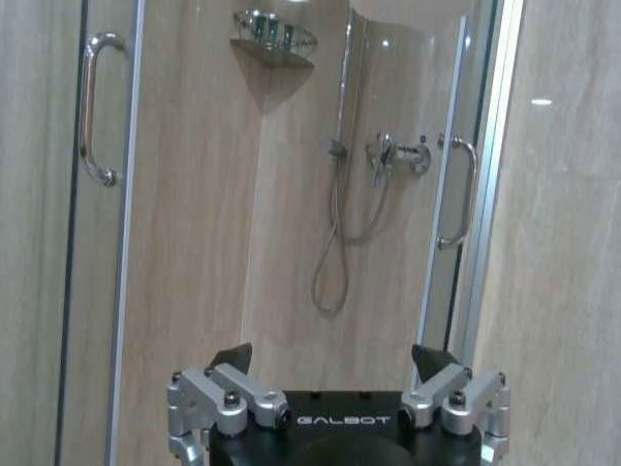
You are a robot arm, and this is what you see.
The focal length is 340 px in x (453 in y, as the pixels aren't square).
pixel (482, 212) depth estimate = 1.0m
pixel (343, 175) distance to camera = 1.2m
spatial distance pixel (343, 175) to pixel (310, 132) = 0.2m
lens-to-pixel (9, 286) distance = 0.7m
